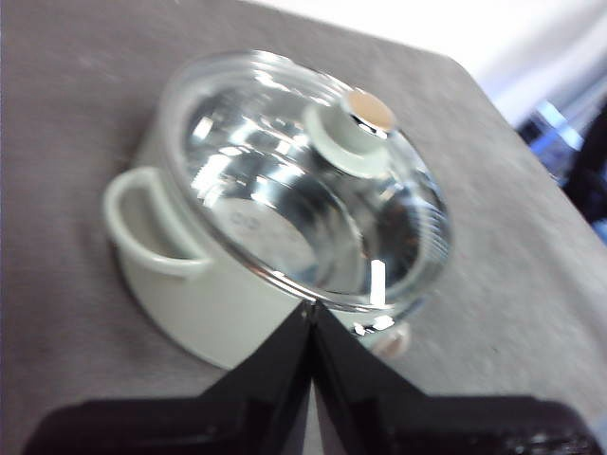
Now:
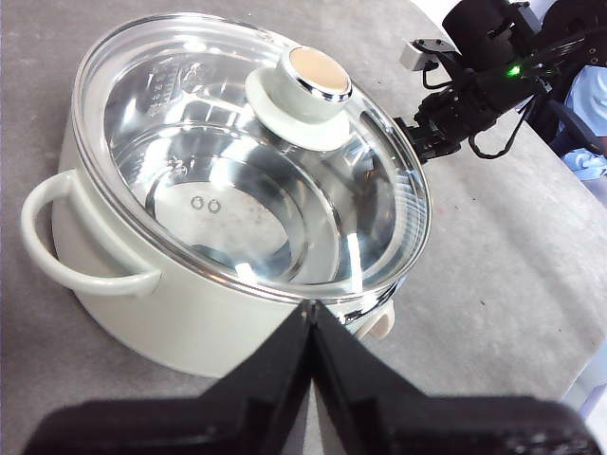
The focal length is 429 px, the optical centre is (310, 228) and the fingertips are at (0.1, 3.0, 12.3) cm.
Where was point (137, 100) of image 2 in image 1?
[210, 118]
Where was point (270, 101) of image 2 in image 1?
[324, 131]
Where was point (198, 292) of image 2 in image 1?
[240, 283]
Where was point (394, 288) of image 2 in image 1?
[412, 310]
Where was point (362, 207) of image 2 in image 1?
[387, 236]
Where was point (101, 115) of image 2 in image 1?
[181, 125]
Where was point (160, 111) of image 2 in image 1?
[227, 131]
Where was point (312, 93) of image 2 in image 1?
[360, 127]
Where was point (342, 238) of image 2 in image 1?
[366, 261]
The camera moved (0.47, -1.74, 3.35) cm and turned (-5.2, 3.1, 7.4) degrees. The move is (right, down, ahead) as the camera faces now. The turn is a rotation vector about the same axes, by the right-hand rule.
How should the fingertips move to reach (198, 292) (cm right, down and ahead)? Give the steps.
Same point in image 1: (240, 283)
Lens distortion: small
Corrected for the turn = (240, 283) rotated by (5.2, -3.1, -7.4) degrees = (222, 254)
Disparity in y = 254 - 292 = -38 px
Pixels from centre = 254 - 228 = 26 px
Depth = (focal length × move down - pixels from centre × move ahead) / disparity = (429 × (-1.74) - 26 × 3.35) / (-38) = (-746.46 - 87.1) / (-38) = -833.56 / (-38) = 21.9 cm
Right of the camera = (x - centre x) × depth / focal length = (198 - 310) × 21.9 / 429 = -5.7 cm
Down from the camera = (y - centre y) × depth / focal length = (292 - 228) × 21.9 / 429 = 3.3 cm
From the fingertips = (right, down, depth) - fingertips = (-5.7, 3.3, 21.9) - (0.1, 3.0, 12.3) = (-5.8, 0.3, 9.6) cm
Between the fingers? no
